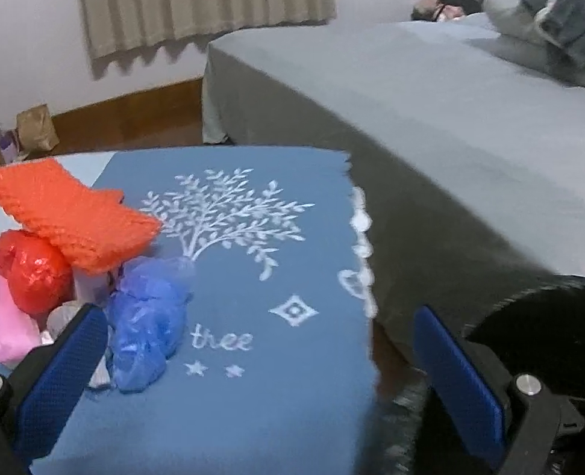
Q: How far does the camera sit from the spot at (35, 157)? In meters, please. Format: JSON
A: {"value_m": 1.69}
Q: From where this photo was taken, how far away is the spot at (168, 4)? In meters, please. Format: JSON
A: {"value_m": 1.65}
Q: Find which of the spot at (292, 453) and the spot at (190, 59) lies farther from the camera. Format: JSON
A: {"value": "spot at (190, 59)"}
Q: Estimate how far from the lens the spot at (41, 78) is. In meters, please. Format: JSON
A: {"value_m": 1.59}
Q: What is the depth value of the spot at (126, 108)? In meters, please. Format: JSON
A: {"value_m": 1.92}
